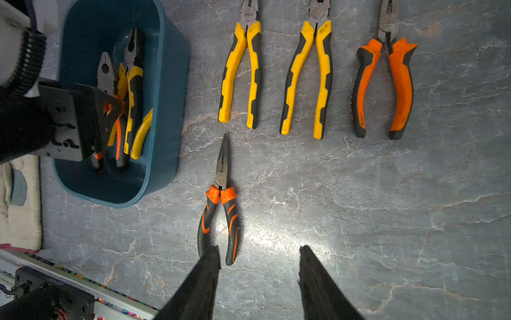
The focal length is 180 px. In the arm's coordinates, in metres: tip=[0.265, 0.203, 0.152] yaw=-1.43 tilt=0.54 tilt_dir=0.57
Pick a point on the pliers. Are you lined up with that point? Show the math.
Pliers: at (234, 69)
Spot straight below the gripper: (284, 199)
Gap right in the image ≈ -0.065 m
Gap up in the image ≈ 0.159 m
Image right, in the arm's axes = (cos(yaw), sin(yaw)) = (cos(-1.43), sin(-1.43)) = (0.140, -0.990)
Image up, in the arm's axes = (-sin(yaw), cos(yaw)) = (0.990, 0.140)
Move = gap right × image right + gap up × image up = -0.065 × (0.140, -0.990) + 0.159 × (0.990, 0.140) = (0.148, 0.087) m
Target = tip + move = (0.265, 0.203) + (0.148, 0.087) = (0.413, 0.290) m
Length of the move = √(0.148² + 0.087²) = 0.172 m
Lined up (within 0.02 m)? 0.172 ≥ 0.02, so no
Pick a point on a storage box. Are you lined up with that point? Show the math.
Storage box: at (169, 96)
Spot straight below the gripper: (284, 199)
Gap right in the image ≈ -0.138 m
Gap up in the image ≈ 0.121 m
Image right, in the arm's axes = (cos(yaw), sin(yaw)) = (cos(-1.43), sin(-1.43)) = (0.140, -0.990)
Image up, in the arm's axes = (-sin(yaw), cos(yaw)) = (0.990, 0.140)
Move = gap right × image right + gap up × image up = -0.138 × (0.140, -0.990) + 0.121 × (0.990, 0.140) = (0.100, 0.154) m
Target = tip + move = (0.265, 0.203) + (0.100, 0.154) = (0.365, 0.357) m
Length of the move = √(0.100² + 0.154²) = 0.184 m
Lined up (within 0.02 m)? 0.184 ≥ 0.02, so no
